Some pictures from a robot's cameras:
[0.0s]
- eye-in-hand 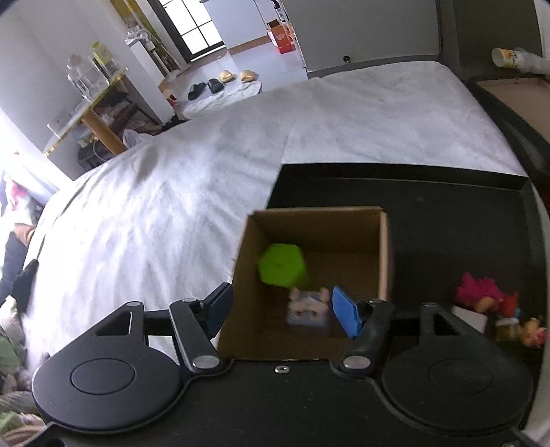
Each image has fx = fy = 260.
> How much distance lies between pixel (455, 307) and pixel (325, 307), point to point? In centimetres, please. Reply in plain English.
As the crow flies, pixel (455, 307) to pixel (325, 307) is 13.9 cm.
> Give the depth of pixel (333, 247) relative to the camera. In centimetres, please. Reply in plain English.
Pixel (333, 247) is at a depth of 27.6 cm.
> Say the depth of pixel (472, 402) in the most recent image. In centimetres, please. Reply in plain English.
Pixel (472, 402) in the most recent image sits 3.6 cm from the camera.
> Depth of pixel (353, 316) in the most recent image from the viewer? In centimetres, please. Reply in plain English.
The image puts pixel (353, 316) in the most recent image at a depth of 9.7 cm.
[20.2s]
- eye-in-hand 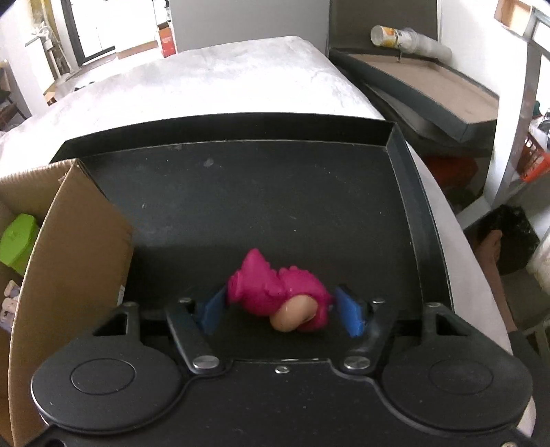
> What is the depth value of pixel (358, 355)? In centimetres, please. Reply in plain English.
The range from the camera to pixel (358, 355) is 6.0 cm.
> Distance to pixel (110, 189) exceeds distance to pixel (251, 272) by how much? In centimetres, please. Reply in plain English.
The offset in depth of pixel (110, 189) relative to pixel (251, 272) is 6.9 cm.
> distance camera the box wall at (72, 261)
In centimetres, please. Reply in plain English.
The image puts the box wall at (72, 261) at a depth of 10.4 cm.
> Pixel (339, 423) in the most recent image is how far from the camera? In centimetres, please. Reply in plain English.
The z-distance from the camera to pixel (339, 423) in the most recent image is 3.9 cm.
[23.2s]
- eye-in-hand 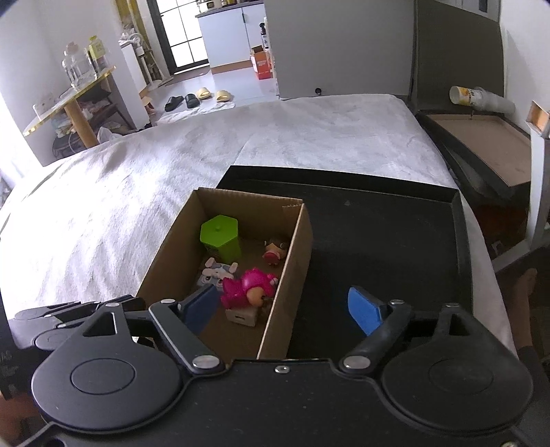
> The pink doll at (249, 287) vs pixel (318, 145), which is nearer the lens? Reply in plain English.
Of the pink doll at (249, 287) and pixel (318, 145), the lower depth value goes to the pink doll at (249, 287).
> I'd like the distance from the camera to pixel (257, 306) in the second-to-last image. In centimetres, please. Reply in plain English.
The distance between the camera and pixel (257, 306) in the second-to-last image comes out to 12.6 cm.
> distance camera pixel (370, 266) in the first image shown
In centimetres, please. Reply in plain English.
Measured from the camera, pixel (370, 266) in the first image shown is 26.3 cm away.
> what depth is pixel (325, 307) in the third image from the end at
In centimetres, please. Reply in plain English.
From the lens, pixel (325, 307) in the third image from the end is about 23.6 cm away.
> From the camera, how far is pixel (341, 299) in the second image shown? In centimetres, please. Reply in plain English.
The image puts pixel (341, 299) in the second image shown at a depth of 11.7 cm.
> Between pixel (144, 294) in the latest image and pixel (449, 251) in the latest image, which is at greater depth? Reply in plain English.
Between pixel (144, 294) in the latest image and pixel (449, 251) in the latest image, the greater distance from the camera belongs to pixel (449, 251) in the latest image.
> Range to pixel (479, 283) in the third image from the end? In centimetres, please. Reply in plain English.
The z-distance from the camera to pixel (479, 283) in the third image from the end is 20.8 cm.
